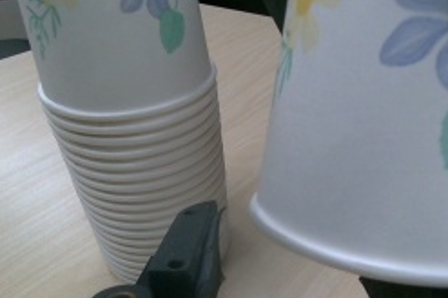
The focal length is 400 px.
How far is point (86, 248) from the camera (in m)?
0.228
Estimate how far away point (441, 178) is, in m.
0.081
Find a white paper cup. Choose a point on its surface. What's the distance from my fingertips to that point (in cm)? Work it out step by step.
Where the fingertips would meet: at (287, 233), depth ~ 11.4 cm
White paper cup: at (116, 39), depth ~ 12.7 cm
Ahead = object depth - fingertip depth = 12.7 - 11.4 = 1.3 cm
Right of the fingertips ~ -5.4 cm
Down from the fingertips ~ -6.2 cm
Straight-line distance = sqrt(ahead**2 + right**2 + down**2) = sqrt(1.3**2 + (-5.4)**2 + (-6.2)**2) = 8.3 cm
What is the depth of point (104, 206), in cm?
17.2
